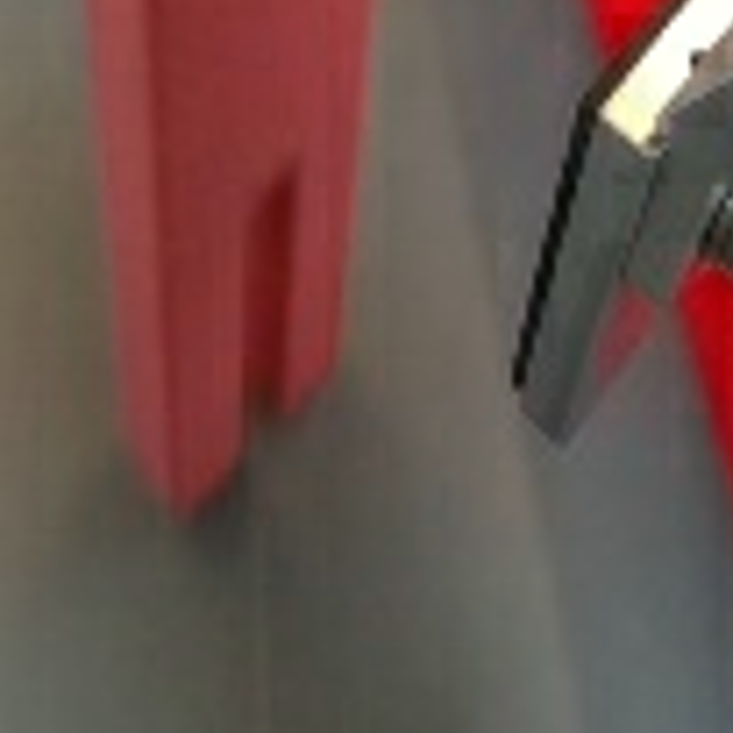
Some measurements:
From the viewpoint of this photo, pixel (402, 131) is twenty-three centimetres away.
Pixel (466, 622) appears at a camera distance of nineteen centimetres.
The z-distance from the camera to pixel (359, 501) is nineteen centimetres.
The range from the camera to pixel (715, 309) is twenty-one centimetres.
Pixel (338, 316) sits twenty centimetres from the camera.
The 3D distance between pixel (715, 309) and pixel (402, 131) comes to seven centimetres.
